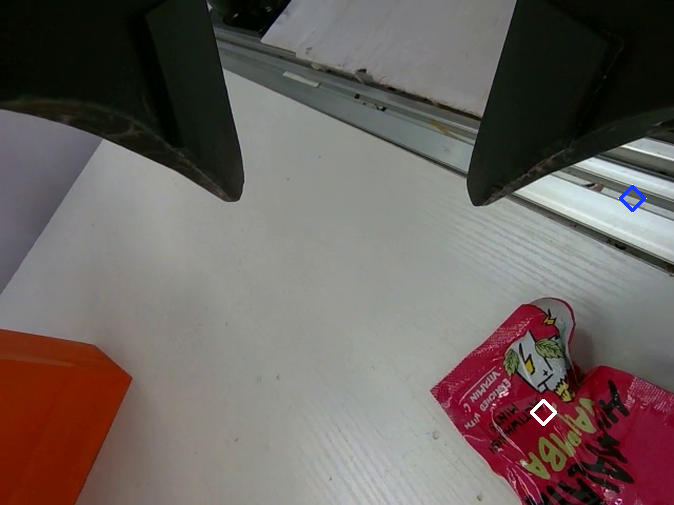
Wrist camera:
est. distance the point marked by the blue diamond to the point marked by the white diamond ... 120 mm
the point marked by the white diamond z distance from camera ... 186 mm
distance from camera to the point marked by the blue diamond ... 212 mm
